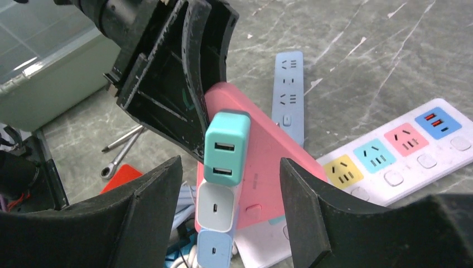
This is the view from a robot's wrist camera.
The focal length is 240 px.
1. Which way, left or right, would the plug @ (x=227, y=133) travel in the picture if someone kicked it straight away from the white power strip @ (x=416, y=149)?
left
2. Which side of the plug needs a block so the white power strip @ (x=416, y=149) can't slide sideways into it, left or right, from the camera's view?
right
3. Applying a synthetic depth-of-field filter focused right near the lens, which would lose less detail, the light blue power strip @ (x=288, y=91) or the plug?
the plug
